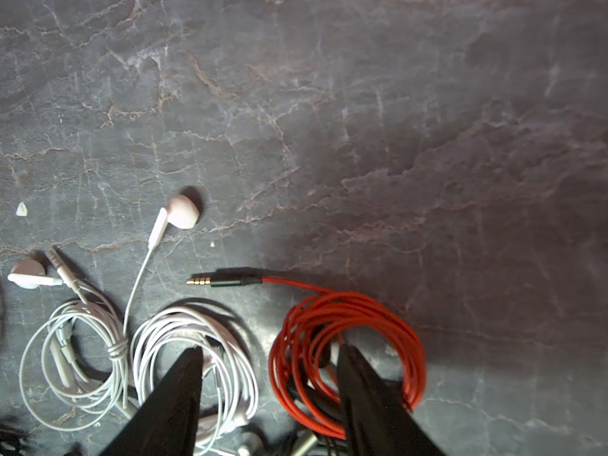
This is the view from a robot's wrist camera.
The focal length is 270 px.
Q: What is the white earbud at (178, 213)'s position relative to the fingertips, in the tool frame?
a. right 0.043 metres, up 0.027 metres, forward 0.053 metres
b. left 0.043 metres, down 0.027 metres, forward 0.053 metres
c. right 0.043 metres, down 0.027 metres, forward 0.053 metres
d. left 0.043 metres, up 0.027 metres, forward 0.053 metres
A: d. left 0.043 metres, up 0.027 metres, forward 0.053 metres
